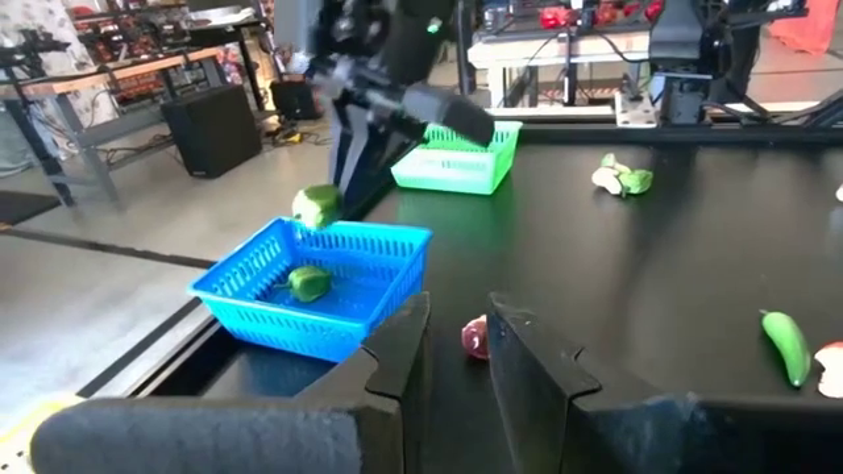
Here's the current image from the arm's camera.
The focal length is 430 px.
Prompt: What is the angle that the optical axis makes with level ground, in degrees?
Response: 32

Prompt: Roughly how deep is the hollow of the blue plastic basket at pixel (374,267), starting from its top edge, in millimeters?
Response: 51

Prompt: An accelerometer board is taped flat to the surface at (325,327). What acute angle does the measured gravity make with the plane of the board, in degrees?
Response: 10

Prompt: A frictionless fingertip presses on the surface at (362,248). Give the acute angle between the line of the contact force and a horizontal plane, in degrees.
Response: 12

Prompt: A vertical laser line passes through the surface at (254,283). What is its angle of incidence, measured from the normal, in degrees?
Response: 77

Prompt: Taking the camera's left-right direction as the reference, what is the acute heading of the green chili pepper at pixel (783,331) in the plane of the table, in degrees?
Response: 77

